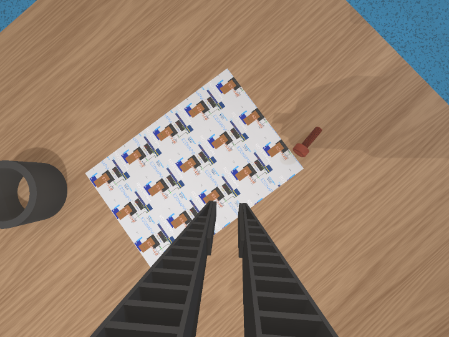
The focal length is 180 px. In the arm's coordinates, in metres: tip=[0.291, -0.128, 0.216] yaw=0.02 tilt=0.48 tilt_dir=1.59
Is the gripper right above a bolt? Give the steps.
Bolt: at (302, 147)
Spot straight below the gripper: (228, 189)
Offset right in the image ≈ 0.108 m
Offset up in the image ≈ 0.072 m
Image right, in the arm's axes = (cos(yaw), sin(yaw)) = (cos(0.02), sin(0.02)) = (1.000, 0.020)
Image up, in the arm's axes = (-sin(yaw), cos(yaw)) = (-0.020, 1.000)
Move = offset right · image right + offset up · image up = 0.108 · (1.000, 0.020) + 0.072 · (-0.020, 1.000) = (0.107, 0.074) m
Goal = tip + move = (0.291, -0.128) + (0.107, 0.074) = (0.398, -0.054) m
Length of the move = √(0.107² + 0.074²) = 0.130 m
Lined up (within 0.02 m)? 0.130 ≥ 0.02, so no
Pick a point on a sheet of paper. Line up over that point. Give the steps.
Sheet of paper: at (193, 166)
Spot straight below the gripper: (228, 189)
Offset right in the image ≈ -0.059 m
Offset up in the image ≈ 0.034 m
Image right, in the arm's axes = (cos(yaw), sin(yaw)) = (cos(0.02), sin(0.02)) = (1.000, 0.020)
Image up, in the arm's axes = (-sin(yaw), cos(yaw)) = (-0.020, 1.000)
Move = offset right · image right + offset up · image up = -0.059 · (1.000, 0.020) + 0.034 · (-0.020, 1.000) = (-0.060, 0.033) m
Goal = tip + move = (0.291, -0.128) + (-0.060, 0.033) = (0.231, -0.095) m
Length of the move = √((-0.060)² + 0.033²) = 0.068 m
Lined up to begin with (within 0.02 m)? 0.068 ≥ 0.02, so no
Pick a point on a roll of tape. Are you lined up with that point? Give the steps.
Roll of tape: at (41, 192)
Spot straight below the gripper: (228, 189)
Offset right in the image ≈ -0.269 m
Offset up in the image ≈ -0.019 m
Image right, in the arm's axes = (cos(yaw), sin(yaw)) = (cos(0.02), sin(0.02)) = (1.000, 0.020)
Image up, in the arm's axes = (-sin(yaw), cos(yaw)) = (-0.020, 1.000)
Move = offset right · image right + offset up · image up = -0.269 · (1.000, 0.020) + (-0.019) · (-0.020, 1.000) = (-0.269, -0.024) m
Goal = tip + move = (0.291, -0.128) + (-0.269, -0.024) = (0.022, -0.152) m
Length of the move = √((-0.269)² + (-0.024)²) = 0.270 m
Lined up (within 0.02 m)? 0.270 ≥ 0.02, so no
